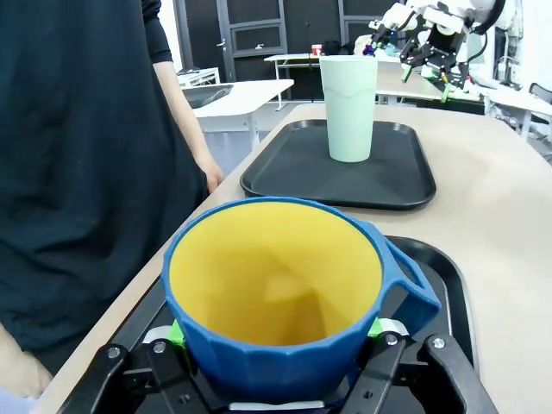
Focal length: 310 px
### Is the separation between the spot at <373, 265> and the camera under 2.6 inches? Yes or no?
no

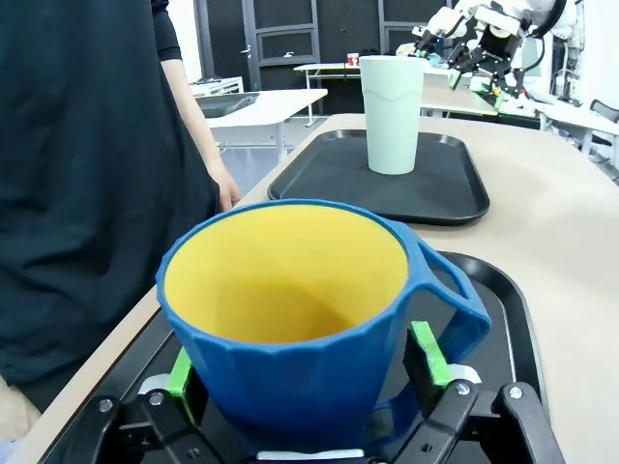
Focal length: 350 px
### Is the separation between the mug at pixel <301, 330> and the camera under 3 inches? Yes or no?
no

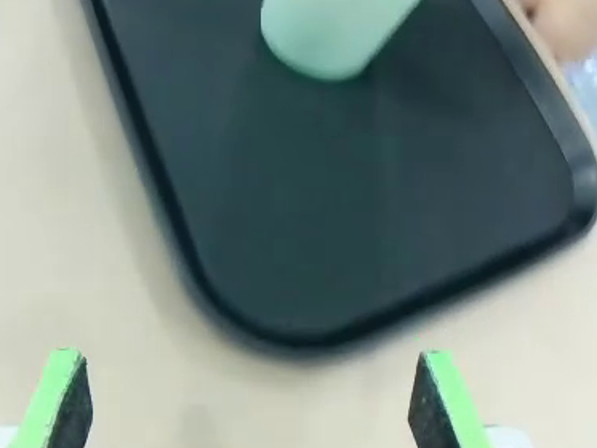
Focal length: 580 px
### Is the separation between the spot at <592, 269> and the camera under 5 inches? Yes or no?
no

